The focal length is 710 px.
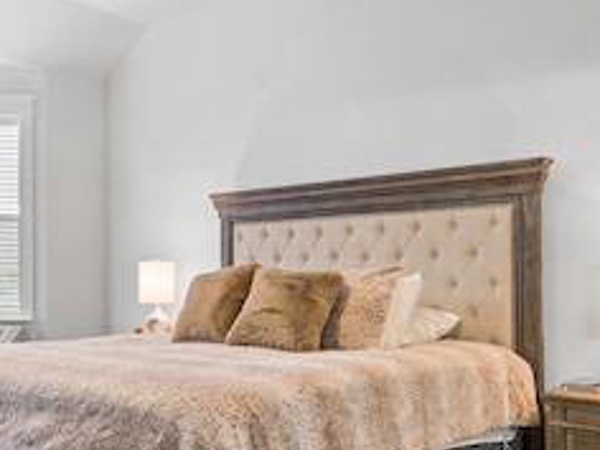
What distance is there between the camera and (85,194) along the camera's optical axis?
5.55 metres

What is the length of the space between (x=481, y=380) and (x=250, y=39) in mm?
2716

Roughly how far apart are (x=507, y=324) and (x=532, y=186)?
0.66 m

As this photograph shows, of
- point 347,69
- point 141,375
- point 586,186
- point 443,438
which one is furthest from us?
point 347,69

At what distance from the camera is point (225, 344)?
3.19m

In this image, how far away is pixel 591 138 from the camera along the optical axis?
11.4ft

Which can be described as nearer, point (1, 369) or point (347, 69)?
point (1, 369)

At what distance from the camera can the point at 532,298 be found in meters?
3.49

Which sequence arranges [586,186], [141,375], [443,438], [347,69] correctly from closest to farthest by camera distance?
[141,375], [443,438], [586,186], [347,69]

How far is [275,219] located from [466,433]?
1.95 m

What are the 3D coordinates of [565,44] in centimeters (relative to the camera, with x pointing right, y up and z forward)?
(121, 83, 357)

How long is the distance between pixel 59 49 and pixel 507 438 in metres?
4.03

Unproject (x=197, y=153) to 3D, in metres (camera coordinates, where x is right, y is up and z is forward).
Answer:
(-0.74, 0.49, 4.98)

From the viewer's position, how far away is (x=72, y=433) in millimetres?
2129

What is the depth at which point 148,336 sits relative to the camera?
145 inches

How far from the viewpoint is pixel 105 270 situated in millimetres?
5630

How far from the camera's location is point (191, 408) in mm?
1890

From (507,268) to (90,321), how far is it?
3350 millimetres

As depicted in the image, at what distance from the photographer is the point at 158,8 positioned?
198 inches

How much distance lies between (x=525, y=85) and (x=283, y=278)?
5.02 ft

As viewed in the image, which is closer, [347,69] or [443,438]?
[443,438]

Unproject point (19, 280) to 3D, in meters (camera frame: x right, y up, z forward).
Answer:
(-2.24, -0.45, 5.40)

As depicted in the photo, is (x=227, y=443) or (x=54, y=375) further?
(x=54, y=375)
